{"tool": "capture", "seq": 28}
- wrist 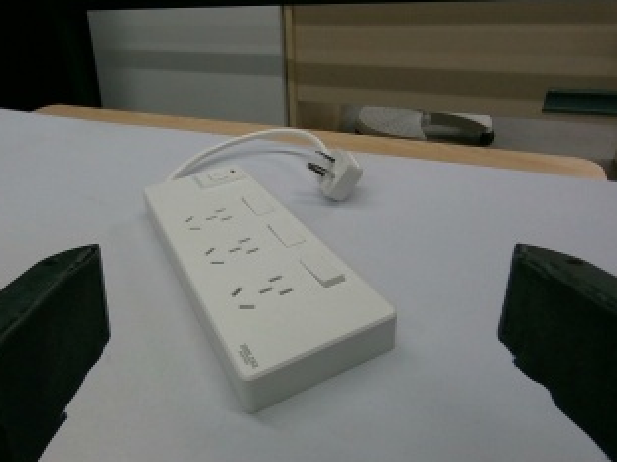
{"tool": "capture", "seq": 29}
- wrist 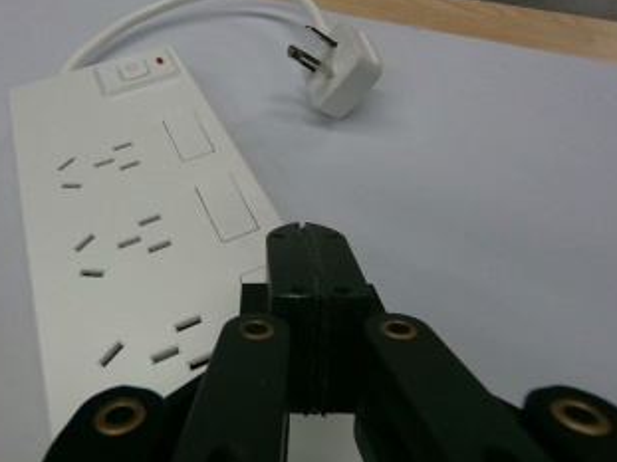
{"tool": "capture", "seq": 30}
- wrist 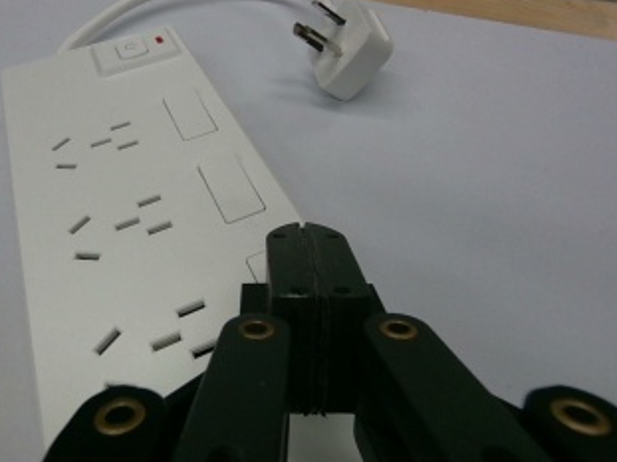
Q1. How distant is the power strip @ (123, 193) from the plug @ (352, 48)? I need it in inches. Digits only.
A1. 4.6

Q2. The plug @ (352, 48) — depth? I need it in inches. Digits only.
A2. 7.5

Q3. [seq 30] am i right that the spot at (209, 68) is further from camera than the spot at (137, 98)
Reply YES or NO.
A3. YES

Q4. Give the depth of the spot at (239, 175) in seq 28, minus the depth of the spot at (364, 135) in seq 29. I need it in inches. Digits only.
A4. 5.4

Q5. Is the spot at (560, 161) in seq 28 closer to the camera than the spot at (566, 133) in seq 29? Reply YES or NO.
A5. NO

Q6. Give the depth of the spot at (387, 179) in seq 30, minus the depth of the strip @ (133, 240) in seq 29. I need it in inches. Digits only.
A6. 1.5

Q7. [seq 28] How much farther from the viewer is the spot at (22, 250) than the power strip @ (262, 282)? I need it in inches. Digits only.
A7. 2.7

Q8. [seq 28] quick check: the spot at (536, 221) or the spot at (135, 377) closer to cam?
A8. spot at (135, 377)

